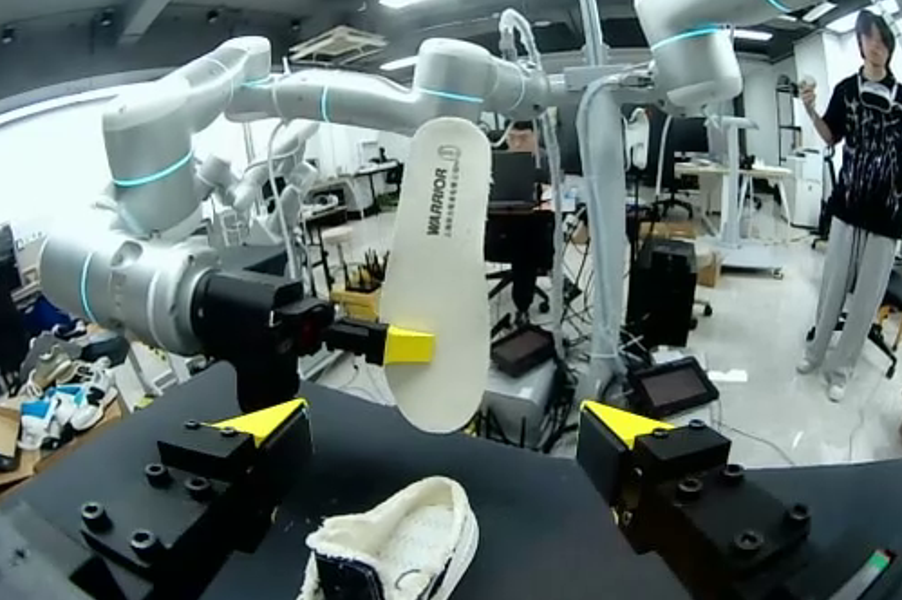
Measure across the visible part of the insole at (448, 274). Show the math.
True size ≈ 7.2 cm
Endpoints: (387, 274), (483, 275)
Apparent size = √((483 - 387)² + (275 - 274)²) = 96 px
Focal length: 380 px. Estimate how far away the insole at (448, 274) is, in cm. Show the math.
Depth = focal length · true size / apparent size = 380 · 7.2 / 96 = 28.5 cm
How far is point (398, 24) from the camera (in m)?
4.680
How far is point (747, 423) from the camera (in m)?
1.105
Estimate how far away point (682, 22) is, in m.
0.340
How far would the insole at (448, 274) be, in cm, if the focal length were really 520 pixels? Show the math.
Depth = focal length · true size / apparent size = 520 · 7.2 / 96 = 39.0 cm
